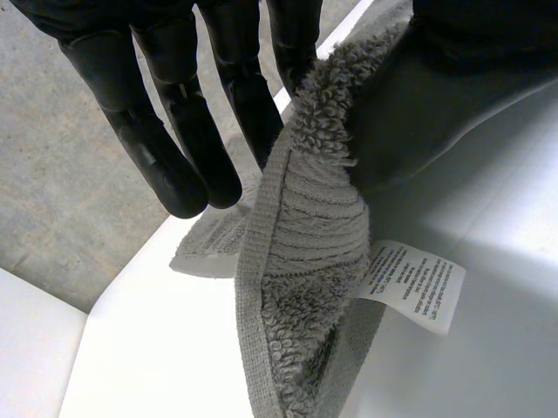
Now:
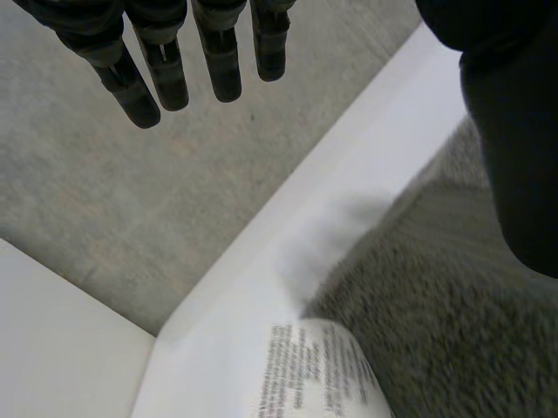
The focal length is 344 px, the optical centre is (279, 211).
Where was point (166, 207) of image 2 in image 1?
[96, 201]
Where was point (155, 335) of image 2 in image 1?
[87, 312]
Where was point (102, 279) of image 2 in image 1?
[34, 266]
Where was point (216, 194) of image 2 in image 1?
[141, 190]
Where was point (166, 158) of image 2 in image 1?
[96, 159]
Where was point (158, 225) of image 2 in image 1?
[88, 217]
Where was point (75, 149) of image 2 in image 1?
[6, 149]
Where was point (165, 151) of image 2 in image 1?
[94, 153]
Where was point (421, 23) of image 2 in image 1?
hidden
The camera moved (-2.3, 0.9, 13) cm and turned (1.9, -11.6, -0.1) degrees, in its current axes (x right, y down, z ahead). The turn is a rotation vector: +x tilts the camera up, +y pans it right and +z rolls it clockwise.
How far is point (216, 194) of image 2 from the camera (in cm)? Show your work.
In image 1: (141, 190)
Lens distortion: small
Corrected for the turn = (141, 190) rotated by (-1.9, 11.6, 0.1) degrees = (217, 202)
Parallax in y = 202 - 194 = 8 px, too small to triangulate
Estimated depth ≈ 52.0 cm
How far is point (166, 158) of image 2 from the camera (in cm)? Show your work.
In image 1: (96, 159)
Lens distortion: small
Corrected for the turn = (96, 159) rotated by (-1.9, 11.6, 0.1) degrees = (178, 174)
Parallax in y = 174 - 158 = 16 px
Pixels from centre = 174 - 211 = -37 px
Depth = (focal length · move down - pixels from centre · move ahead) / parallax = (344 · 0.9 - (-37) · 13) / 16 = (309.6 - (-481)) / 16 = 790.6 / 16 = 49.4 cm
